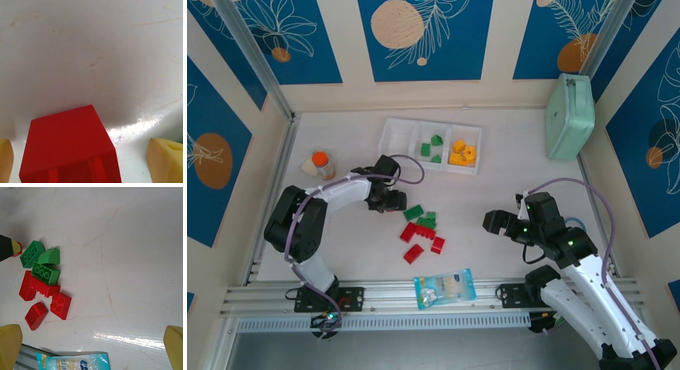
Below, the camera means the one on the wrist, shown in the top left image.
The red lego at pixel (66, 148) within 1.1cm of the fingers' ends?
no
